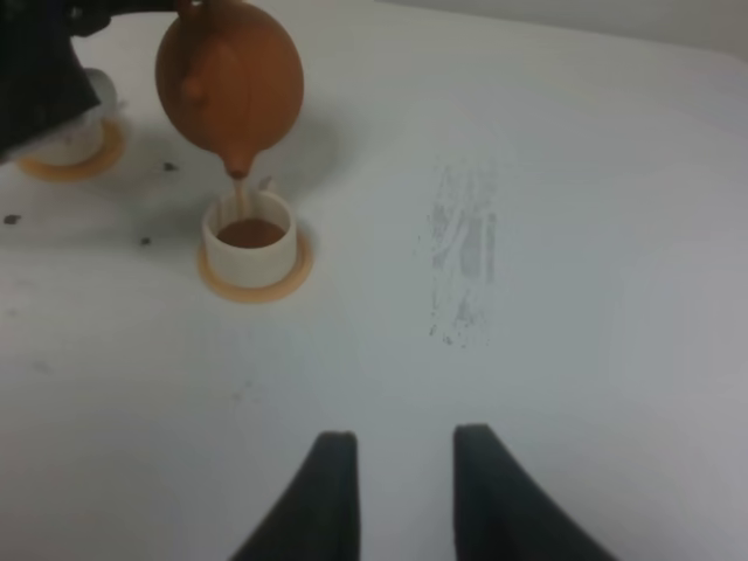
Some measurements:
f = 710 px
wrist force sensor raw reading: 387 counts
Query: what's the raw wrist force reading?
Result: 387 counts
Query: Please say if the tilted brown teapot near (231, 73) is on the left or right of the tool.
Result: Left.
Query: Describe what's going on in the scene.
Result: A brown teapot is tipped over a white cup on a tan coaster, with brown liquid in the cup. Another white item sits on a similar coaster at the left, and the white tabletop has some dark marks and scuffs. Two dark gripper fingers show at the bottom of the view.
Query: In the camera's picture, would you move the gripper up or down to point at the tilted brown teapot near (231, 73)?
Result: Up.
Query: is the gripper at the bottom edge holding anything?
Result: No, its fingers are open with nothing between them.
Query: what sideways move puts the gripper in line with the filled teacup near (247, 237)?
Result: 7.5 cm to the left.
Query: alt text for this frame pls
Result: Brown teapot pouring into a white cup
